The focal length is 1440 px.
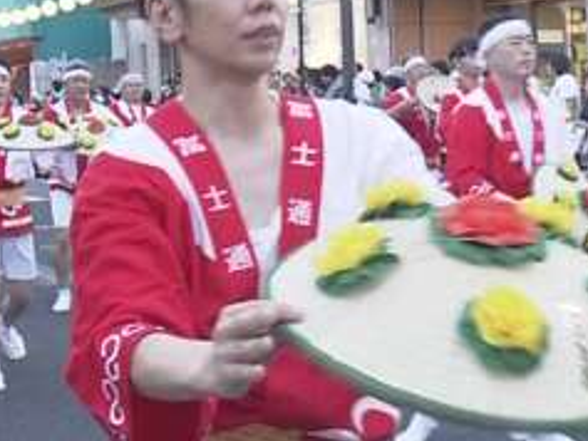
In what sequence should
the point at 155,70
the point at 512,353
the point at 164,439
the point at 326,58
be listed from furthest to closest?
1. the point at 155,70
2. the point at 326,58
3. the point at 164,439
4. the point at 512,353

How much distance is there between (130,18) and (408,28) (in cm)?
1343

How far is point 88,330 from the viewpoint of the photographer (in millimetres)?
2169

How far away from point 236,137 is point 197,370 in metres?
0.68

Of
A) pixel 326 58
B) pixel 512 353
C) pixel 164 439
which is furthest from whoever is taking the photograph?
pixel 326 58

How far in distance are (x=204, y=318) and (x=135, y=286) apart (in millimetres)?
205

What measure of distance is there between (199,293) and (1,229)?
7308 millimetres

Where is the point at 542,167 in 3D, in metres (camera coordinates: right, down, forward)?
(1.21, -0.26, 7.00)

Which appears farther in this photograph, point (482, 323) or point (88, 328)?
point (88, 328)

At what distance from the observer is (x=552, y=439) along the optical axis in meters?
6.85

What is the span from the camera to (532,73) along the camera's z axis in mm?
7091

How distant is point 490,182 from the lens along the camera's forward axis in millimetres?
7053

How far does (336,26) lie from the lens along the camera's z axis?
31.4 meters

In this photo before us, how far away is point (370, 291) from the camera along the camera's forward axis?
192 centimetres

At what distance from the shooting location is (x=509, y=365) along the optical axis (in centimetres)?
176

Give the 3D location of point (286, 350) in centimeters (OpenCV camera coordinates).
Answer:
(-1, 21, 229)

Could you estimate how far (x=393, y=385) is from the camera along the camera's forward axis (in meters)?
1.73

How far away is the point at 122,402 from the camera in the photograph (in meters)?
2.11

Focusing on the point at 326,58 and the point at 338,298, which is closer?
the point at 338,298

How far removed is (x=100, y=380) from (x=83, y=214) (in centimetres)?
32

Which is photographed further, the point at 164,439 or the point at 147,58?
the point at 147,58

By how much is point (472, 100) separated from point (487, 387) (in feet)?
17.9

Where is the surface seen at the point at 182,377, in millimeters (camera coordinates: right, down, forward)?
(-149, 210, 1929)
